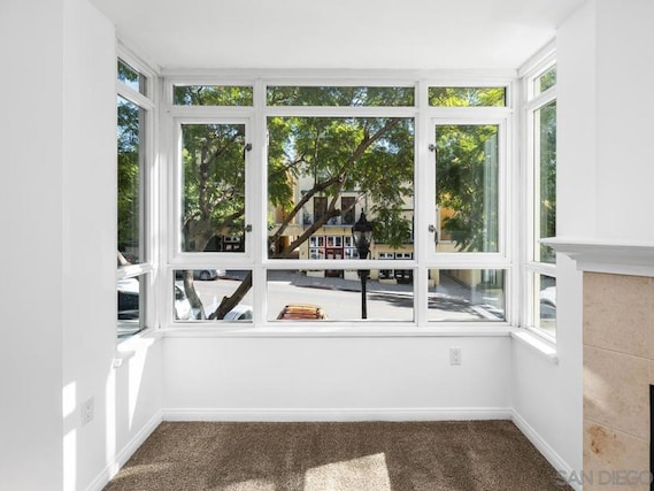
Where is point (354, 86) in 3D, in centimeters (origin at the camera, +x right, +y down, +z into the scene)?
(20, -114, 340)

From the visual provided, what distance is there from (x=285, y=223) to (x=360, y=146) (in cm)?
77

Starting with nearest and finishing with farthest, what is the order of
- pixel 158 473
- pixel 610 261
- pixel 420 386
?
1. pixel 610 261
2. pixel 158 473
3. pixel 420 386

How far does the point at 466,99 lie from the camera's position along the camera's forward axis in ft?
11.1

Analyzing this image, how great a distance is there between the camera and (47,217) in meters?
2.12

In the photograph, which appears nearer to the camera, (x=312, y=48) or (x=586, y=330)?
(x=586, y=330)

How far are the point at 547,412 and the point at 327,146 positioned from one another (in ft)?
7.31

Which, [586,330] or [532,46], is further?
[532,46]

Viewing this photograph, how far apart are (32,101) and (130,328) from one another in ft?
4.91

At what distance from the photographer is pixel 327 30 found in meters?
2.65

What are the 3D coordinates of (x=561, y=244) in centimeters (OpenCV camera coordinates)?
(107, -1, 215)

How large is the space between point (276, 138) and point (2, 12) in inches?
67.0

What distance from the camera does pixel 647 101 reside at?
2.11 meters

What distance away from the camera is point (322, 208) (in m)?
3.43

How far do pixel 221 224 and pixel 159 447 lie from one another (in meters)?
1.49

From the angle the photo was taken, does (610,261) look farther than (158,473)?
No

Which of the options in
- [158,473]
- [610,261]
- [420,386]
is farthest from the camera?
[420,386]

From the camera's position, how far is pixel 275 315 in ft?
11.3

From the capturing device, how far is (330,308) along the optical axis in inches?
136

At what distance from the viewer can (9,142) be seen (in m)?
2.11

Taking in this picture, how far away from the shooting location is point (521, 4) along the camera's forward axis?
2.34 m

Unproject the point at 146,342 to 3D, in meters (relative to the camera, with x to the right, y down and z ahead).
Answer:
(-1.14, 0.61, 3.03)

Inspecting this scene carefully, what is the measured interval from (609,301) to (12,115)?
9.09 feet
